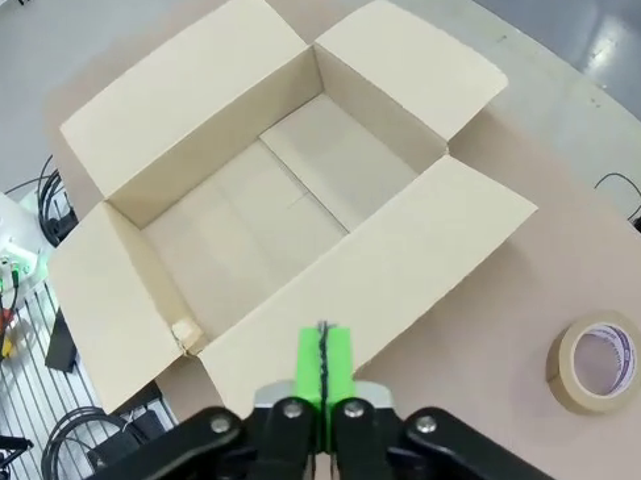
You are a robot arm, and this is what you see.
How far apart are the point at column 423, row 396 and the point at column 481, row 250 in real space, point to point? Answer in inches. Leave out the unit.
6.9
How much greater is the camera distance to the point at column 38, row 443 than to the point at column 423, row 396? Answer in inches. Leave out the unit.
7.7
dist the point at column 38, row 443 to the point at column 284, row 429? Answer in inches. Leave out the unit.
33.3
